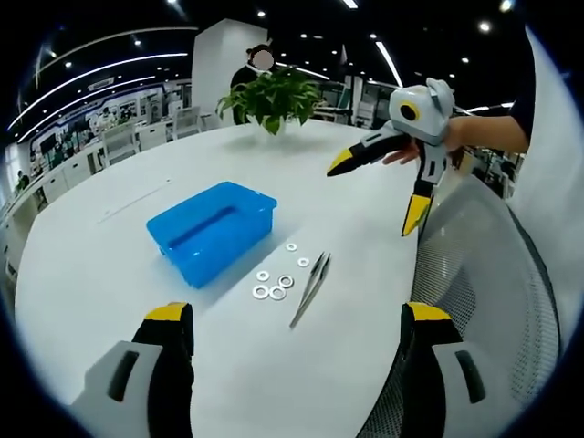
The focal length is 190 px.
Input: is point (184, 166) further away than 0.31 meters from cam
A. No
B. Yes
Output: B
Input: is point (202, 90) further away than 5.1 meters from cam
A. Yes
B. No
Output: B
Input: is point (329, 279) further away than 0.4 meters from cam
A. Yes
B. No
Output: B
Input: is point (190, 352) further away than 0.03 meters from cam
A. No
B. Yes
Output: B
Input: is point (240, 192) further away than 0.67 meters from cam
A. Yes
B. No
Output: B
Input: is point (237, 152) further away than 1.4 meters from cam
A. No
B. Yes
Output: A
